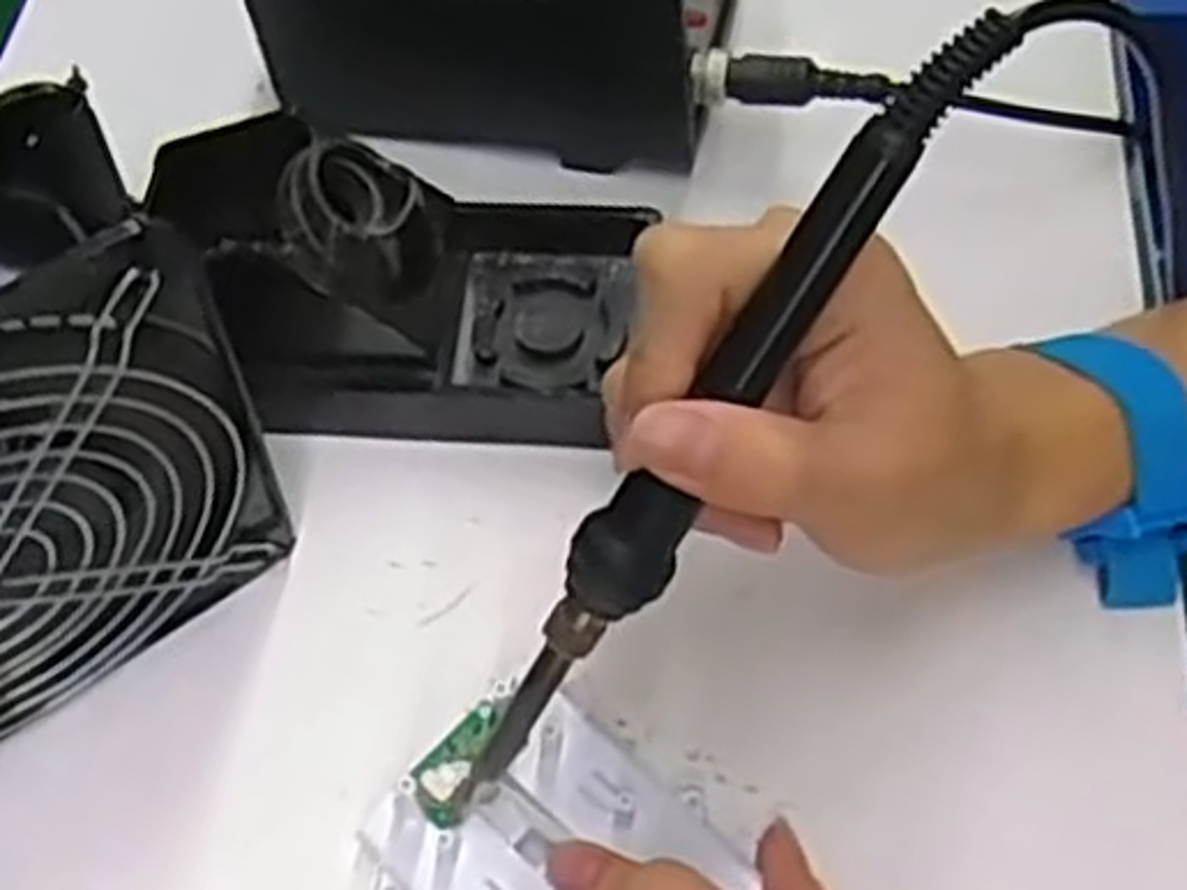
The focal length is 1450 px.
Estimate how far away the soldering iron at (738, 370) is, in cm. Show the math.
Edges: (985, 13), (447, 823)
True size across the line of sight ≈ 20.4 cm
Apparent size = sqrt((985 - 447)^2 + (823 - 13)^2) = 972 px
Distance from the camera = focal length * true size / apparent size = 1450 * 20.4 / 972 = 30.4 cm
